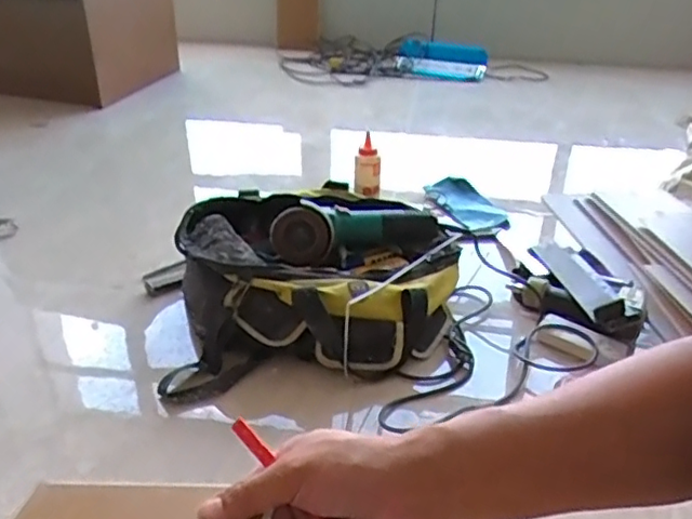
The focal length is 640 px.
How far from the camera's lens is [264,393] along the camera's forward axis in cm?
94.0

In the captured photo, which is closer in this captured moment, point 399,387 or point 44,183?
point 399,387

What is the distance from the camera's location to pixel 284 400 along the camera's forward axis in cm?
93.9

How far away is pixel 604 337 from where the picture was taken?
3.178 feet

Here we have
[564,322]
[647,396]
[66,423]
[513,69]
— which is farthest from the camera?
[513,69]

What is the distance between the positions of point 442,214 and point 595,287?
0.437 metres

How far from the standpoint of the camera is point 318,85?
81.99 inches

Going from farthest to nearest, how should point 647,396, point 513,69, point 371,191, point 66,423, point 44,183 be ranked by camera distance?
point 513,69, point 44,183, point 371,191, point 66,423, point 647,396

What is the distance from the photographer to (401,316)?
0.958 metres

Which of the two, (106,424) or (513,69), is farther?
(513,69)

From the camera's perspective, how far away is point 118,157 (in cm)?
154.0

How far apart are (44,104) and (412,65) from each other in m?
1.170

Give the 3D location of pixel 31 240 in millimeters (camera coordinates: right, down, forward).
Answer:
(-662, -40, 1354)

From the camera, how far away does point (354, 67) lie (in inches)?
86.14

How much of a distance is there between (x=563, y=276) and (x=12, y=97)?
5.745 ft

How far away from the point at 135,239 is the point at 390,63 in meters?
1.117

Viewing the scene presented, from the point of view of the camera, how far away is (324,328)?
91.9 centimetres

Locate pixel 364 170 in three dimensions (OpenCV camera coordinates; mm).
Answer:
(37, -173, 1248)

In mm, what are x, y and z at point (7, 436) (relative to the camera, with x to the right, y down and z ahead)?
(-449, 234, 852)

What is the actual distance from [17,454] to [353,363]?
457 millimetres

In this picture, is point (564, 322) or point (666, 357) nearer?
point (666, 357)

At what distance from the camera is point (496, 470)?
0.380m

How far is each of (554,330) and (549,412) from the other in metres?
0.652
